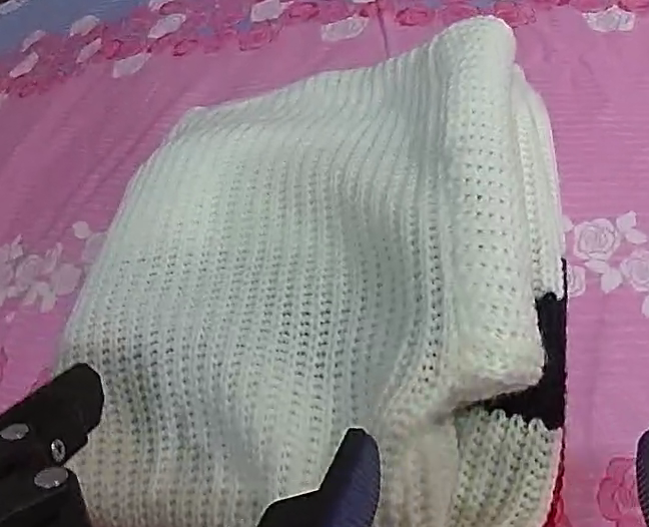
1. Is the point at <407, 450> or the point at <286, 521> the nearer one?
The point at <286, 521>.
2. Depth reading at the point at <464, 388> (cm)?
Around 17.1 cm.
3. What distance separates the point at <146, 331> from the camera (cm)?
Around 23.7 cm.
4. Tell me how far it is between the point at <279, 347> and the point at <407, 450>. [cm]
Around 7.1 cm.
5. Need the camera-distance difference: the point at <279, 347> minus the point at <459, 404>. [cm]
Around 4.3 cm.
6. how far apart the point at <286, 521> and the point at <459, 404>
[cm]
Around 9.6 cm.
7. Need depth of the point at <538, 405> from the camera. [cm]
Around 18.3 cm.
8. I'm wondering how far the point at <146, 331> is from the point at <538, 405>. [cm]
Around 14.9 cm.
